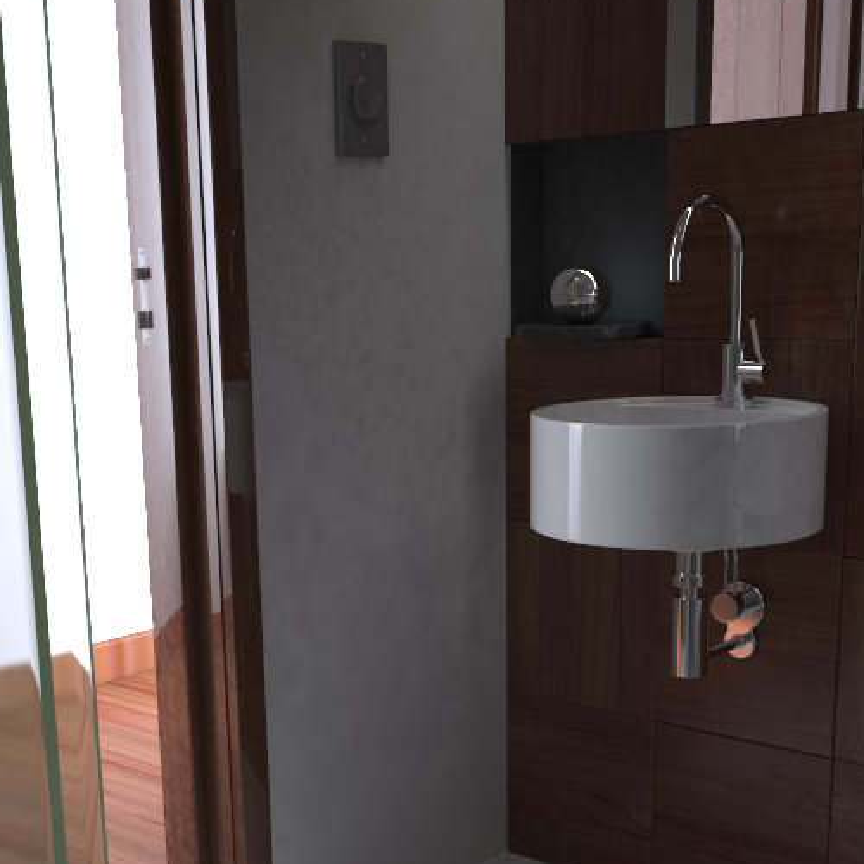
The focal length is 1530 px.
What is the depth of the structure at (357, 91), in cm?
232.0
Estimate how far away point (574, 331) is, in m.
2.532
